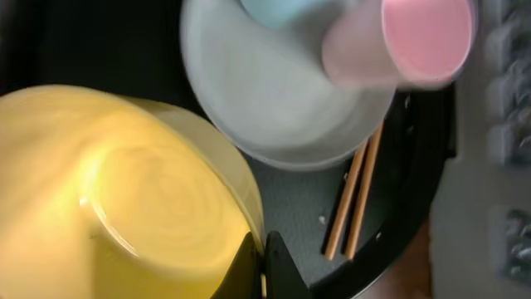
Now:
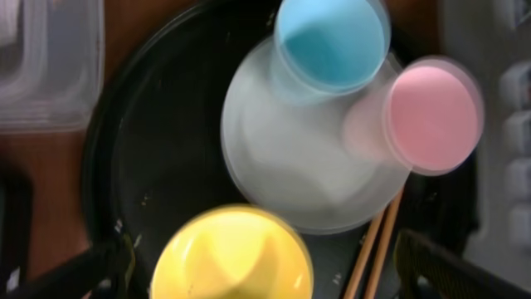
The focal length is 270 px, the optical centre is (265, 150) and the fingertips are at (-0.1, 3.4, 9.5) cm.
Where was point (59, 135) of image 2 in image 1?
out of view
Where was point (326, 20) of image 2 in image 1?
out of view
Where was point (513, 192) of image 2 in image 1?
[491, 114]
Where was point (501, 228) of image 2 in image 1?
[478, 151]
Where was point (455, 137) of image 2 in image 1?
[449, 43]
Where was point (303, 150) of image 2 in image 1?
[276, 78]
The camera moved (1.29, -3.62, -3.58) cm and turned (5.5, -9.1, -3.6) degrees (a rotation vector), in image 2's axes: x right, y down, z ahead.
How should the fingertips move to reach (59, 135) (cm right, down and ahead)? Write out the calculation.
Match in image 1: out of view, so can't triangulate
Depth ≈ 23.2 cm
Right of the camera ≈ -18.0 cm
Down from the camera ≈ -1.3 cm
From the fingertips = (right, down, depth) - fingertips = (-18.0, -1.3, 23.2) - (-0.1, 3.4, 9.5) = (-17.9, -4.7, 13.7) cm
Between the fingers? no
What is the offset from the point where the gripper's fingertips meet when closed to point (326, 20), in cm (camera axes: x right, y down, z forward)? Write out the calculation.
Match in image 1: out of view, so can't triangulate
Depth ≈ 18.8 cm
Right of the camera = (x - centre x) * depth / focal length = (326 - 265) * 18.8 / 270 = 4.2 cm
Down from the camera = (y - centre y) * depth / focal length = (20 - 150) * 18.8 / 270 = -9.1 cm
From the fingertips = (right, down, depth) - fingertips = (4.2, -9.1, 18.8) - (-0.1, 3.4, 9.5) = (4.3, -12.5, 9.3) cm
Between the fingers? no
